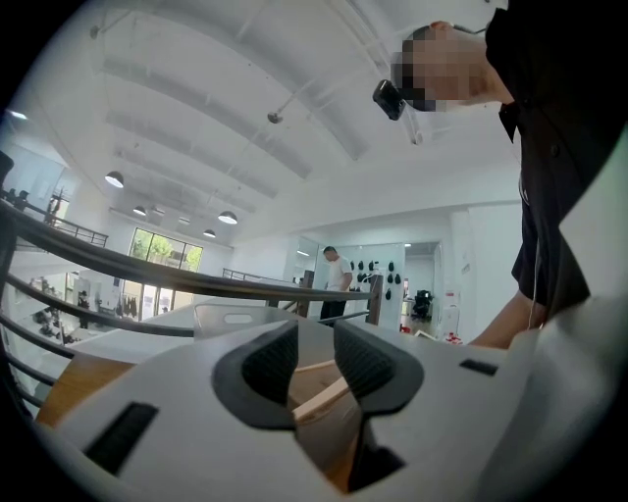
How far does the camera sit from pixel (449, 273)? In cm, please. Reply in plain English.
In camera coordinates, pixel (449, 273) has a depth of 255.4 cm.
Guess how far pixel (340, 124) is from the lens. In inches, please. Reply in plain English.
From the viewpoint of this photo, pixel (340, 124) is 82.4 in away.
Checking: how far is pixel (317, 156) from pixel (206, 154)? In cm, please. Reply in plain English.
Pixel (206, 154) lies at a distance from pixel (317, 156) of about 290.0 cm.
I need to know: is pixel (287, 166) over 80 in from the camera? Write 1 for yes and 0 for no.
1
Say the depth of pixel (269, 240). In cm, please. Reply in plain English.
Pixel (269, 240) sits 448.4 cm from the camera.
